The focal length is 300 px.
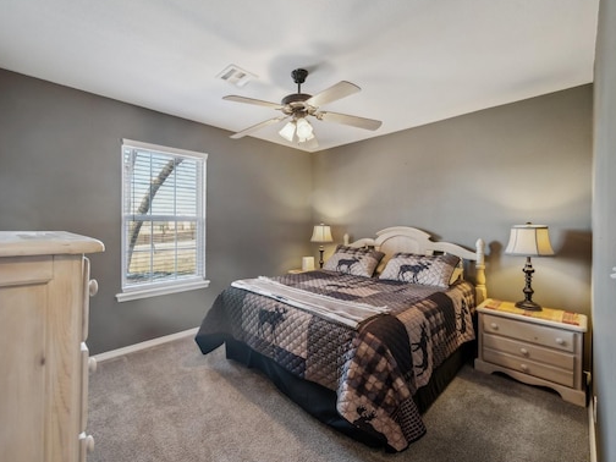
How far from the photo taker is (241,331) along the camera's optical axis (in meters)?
2.42

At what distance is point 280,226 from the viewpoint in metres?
4.26

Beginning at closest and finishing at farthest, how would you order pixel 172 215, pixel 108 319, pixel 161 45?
pixel 161 45, pixel 108 319, pixel 172 215

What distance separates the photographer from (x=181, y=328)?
10.5 feet

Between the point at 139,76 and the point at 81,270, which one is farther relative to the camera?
the point at 139,76

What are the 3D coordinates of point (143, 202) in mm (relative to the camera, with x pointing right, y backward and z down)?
(-1727, -2923, -303)

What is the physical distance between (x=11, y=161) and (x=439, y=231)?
4.04 metres

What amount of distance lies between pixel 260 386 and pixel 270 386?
0.25 ft

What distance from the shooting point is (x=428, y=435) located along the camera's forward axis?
191 cm

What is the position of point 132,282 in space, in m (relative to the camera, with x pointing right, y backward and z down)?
(-1.79, -2.85, 0.52)

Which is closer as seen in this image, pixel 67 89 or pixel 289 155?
pixel 67 89

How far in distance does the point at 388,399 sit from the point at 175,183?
2807 millimetres

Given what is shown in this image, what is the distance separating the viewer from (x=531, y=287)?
9.38 feet

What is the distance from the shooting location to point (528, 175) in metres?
2.93

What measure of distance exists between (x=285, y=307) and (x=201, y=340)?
100 centimetres

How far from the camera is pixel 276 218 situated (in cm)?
420

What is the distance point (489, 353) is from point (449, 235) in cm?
121

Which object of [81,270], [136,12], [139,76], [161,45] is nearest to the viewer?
[81,270]

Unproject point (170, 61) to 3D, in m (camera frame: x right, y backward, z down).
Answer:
(-1.01, -2.04, -1.24)

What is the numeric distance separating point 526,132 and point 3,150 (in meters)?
4.45

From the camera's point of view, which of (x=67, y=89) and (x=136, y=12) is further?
(x=67, y=89)

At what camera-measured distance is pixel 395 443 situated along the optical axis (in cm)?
168

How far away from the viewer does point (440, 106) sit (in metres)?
3.04
